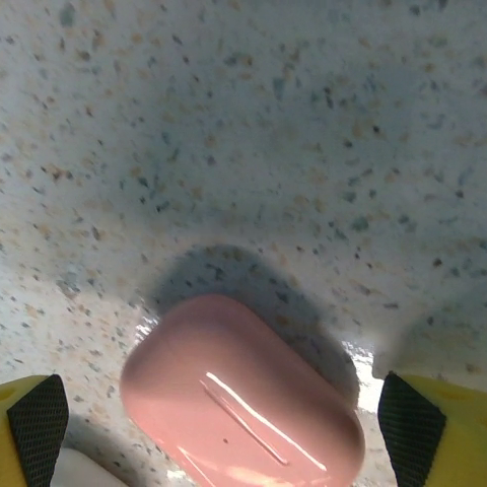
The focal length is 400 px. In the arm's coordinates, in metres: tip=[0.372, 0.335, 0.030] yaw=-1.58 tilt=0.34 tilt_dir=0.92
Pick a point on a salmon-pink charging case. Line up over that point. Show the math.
Salmon-pink charging case: at (241, 413)
Going straight down, the gripper lands at: (221, 395)
Offset right in the image ≈ 0.006 m
Offset up in the image ≈ -0.004 m
Image right, in the arm's axes = (cos(yaw), sin(yaw)) = (cos(-1.58), sin(-1.58)) = (-0.009, -1.000)
Image up, in the arm's axes = (-sin(yaw), cos(yaw)) = (1.000, -0.009)
Move = offset right × image right + offset up × image up = 0.006 × (-0.009, -1.000) + (-0.004) × (1.000, -0.009) = (-0.004, -0.006) m
Goal = tip + move = (0.372, 0.335) + (-0.004, -0.006) = (0.368, 0.329) m
Length of the move = √((-0.004)² + (-0.006)²) = 0.007 m
Lined up already (within 0.02 m)? 0.007 < 0.02, so yes
